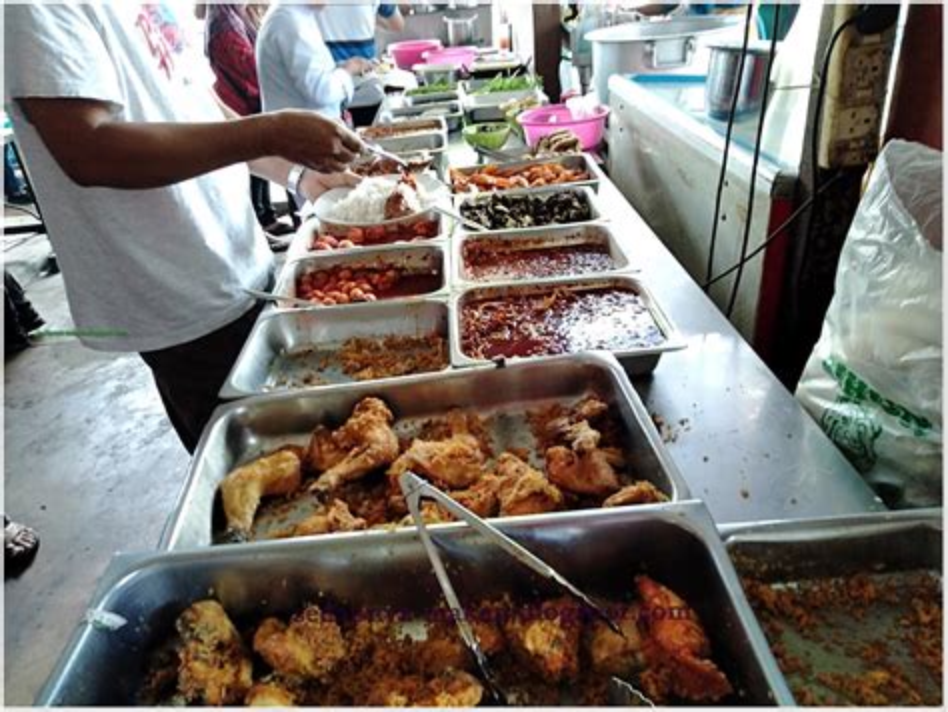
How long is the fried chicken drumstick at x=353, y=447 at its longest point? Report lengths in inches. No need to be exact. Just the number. 4
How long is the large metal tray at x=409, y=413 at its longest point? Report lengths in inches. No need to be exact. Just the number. 20
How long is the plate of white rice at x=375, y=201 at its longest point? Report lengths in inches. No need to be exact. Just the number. 9
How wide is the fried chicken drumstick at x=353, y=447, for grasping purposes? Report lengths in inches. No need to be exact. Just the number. 3
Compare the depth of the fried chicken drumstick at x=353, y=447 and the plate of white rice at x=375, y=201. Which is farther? plate of white rice
